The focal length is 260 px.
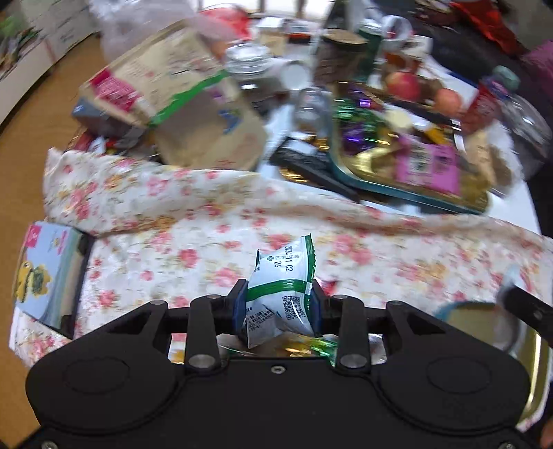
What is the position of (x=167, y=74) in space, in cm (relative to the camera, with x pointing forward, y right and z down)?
(26.2, -14.1, -19.0)

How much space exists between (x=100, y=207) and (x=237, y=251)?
18.6cm

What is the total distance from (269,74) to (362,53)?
18.7 cm

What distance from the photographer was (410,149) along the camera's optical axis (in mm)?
320

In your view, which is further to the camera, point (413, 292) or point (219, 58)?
point (219, 58)

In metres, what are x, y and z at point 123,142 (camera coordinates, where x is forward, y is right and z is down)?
(0.322, -0.233, -0.124)

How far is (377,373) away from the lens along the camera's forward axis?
54 mm

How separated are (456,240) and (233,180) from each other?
343mm

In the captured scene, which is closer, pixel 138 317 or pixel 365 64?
pixel 138 317

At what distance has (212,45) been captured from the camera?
0.332 m

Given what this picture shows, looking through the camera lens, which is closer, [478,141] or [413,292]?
[413,292]

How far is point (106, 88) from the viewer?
0.745ft

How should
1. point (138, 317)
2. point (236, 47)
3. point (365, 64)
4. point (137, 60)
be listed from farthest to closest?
1. point (365, 64)
2. point (236, 47)
3. point (137, 60)
4. point (138, 317)

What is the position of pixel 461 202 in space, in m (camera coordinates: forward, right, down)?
(0.323, 0.281, -0.034)

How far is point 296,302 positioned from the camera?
0.129 meters

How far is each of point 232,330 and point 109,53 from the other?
0.373 metres

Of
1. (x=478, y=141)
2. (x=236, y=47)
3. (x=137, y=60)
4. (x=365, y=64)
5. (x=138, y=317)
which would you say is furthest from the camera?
(x=365, y=64)

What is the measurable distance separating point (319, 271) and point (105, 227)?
0.907 ft

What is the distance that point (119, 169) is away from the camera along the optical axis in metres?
0.275

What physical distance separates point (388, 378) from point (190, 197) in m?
0.276

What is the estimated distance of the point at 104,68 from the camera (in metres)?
0.222

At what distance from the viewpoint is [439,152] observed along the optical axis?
0.312m

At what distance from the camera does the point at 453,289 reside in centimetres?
30.4
